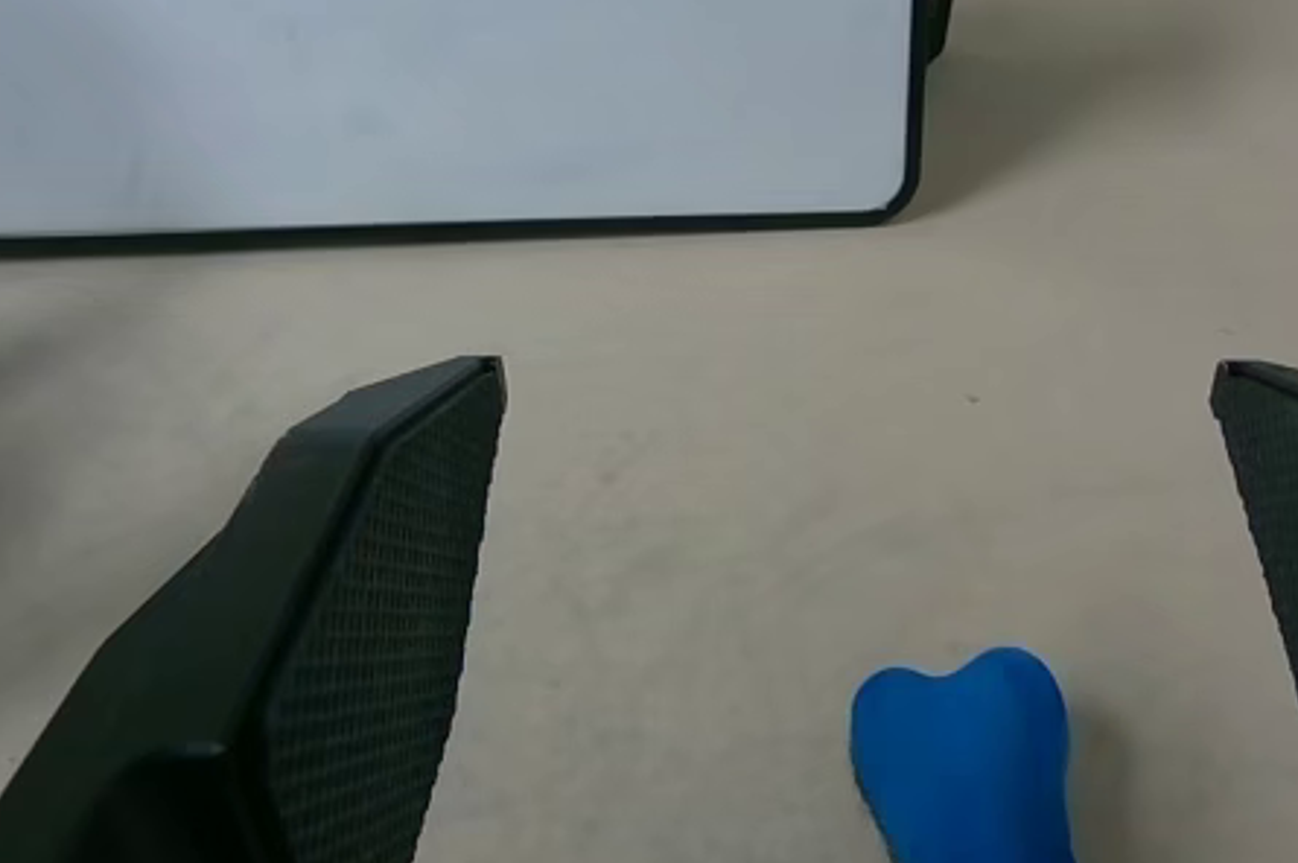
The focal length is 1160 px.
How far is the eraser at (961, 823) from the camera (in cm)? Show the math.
True size ≈ 2.8 cm
Opposite edges: (882, 835), (1069, 807)
Size in pixels = √((1069 − 882)² + (835 − 807)²) = 189 px
Depth = focal length × true size / size in pixels = 1160 × 2.8 / 189 = 17.2 cm
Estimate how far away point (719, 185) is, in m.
0.283
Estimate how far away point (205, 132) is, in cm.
27.3
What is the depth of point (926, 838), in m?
0.166
